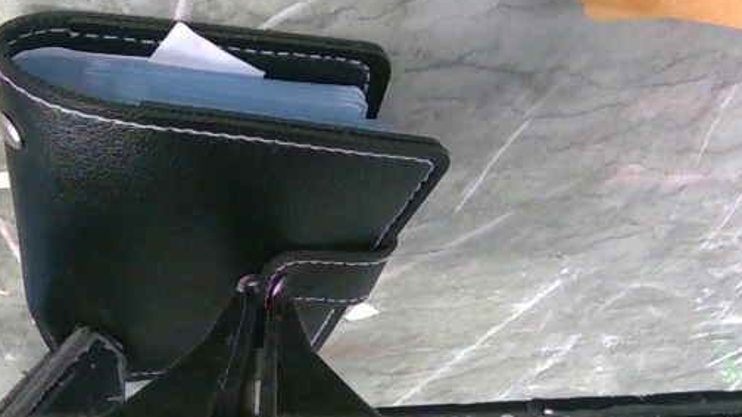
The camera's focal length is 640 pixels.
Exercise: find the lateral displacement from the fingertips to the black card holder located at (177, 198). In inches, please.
Left by 0.6 in.

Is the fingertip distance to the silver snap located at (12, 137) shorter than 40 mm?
No.

